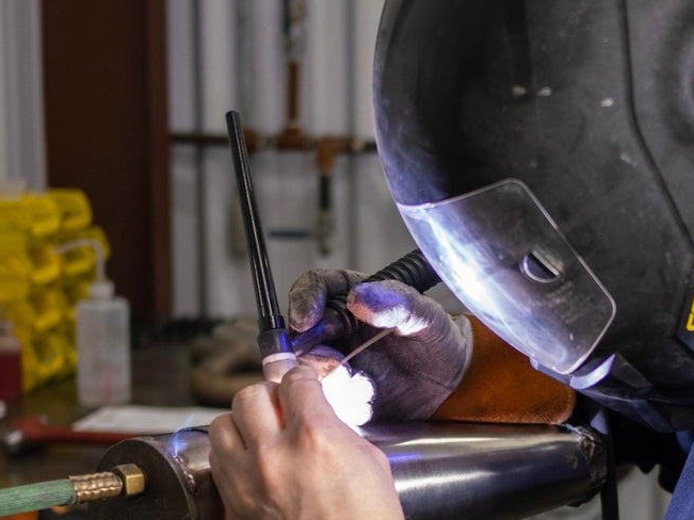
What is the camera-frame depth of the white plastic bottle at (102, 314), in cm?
225.2
